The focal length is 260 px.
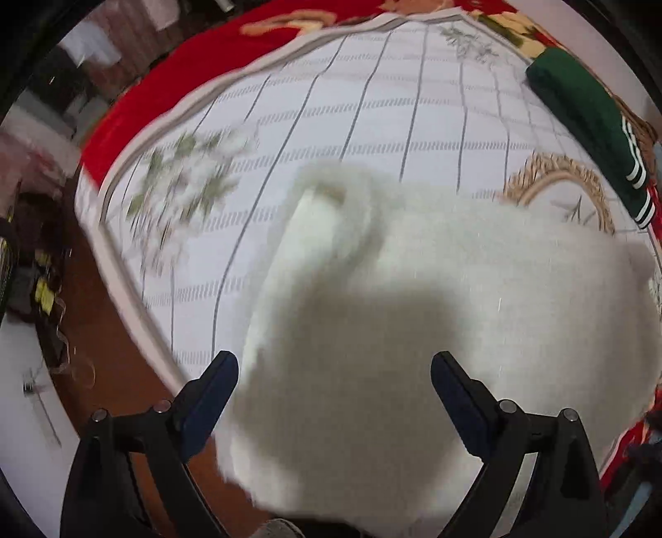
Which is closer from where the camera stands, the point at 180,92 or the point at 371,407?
the point at 371,407

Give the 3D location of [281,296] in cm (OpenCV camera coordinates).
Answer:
(-3.7, 1.4, 17.6)

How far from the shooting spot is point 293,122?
21.8 centimetres

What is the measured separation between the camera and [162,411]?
61 millimetres

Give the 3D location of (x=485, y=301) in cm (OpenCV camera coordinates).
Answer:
(11.6, 2.0, 17.1)

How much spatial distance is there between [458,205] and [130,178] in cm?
34.2

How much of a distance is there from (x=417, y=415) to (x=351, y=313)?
9.2 centimetres

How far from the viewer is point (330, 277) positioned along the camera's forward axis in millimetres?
177

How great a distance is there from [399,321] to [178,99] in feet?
1.18

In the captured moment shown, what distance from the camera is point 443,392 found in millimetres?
92

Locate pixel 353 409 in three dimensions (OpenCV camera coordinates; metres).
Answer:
(0.013, 0.093, 0.161)

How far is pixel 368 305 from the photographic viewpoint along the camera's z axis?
0.17 m

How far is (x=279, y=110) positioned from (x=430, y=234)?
0.640 feet

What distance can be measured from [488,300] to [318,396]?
0.481ft

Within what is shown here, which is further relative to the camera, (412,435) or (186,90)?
(186,90)

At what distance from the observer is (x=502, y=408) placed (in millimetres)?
63

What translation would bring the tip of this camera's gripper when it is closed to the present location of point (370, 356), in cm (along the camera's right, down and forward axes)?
(2.5, 2.1, 3.7)

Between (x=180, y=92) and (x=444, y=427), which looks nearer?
(x=444, y=427)

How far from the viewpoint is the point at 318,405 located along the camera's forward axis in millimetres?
162

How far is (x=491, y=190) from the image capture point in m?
0.20

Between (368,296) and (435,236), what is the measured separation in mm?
69

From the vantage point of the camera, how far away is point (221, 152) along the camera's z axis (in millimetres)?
214

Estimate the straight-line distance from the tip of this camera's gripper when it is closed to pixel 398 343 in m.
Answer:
0.06

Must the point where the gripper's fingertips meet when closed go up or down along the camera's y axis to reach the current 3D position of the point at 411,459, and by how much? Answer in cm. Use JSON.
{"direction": "down", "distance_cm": 10.8}

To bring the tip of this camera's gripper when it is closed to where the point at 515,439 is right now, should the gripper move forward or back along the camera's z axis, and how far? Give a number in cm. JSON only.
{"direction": "back", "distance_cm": 8.3}
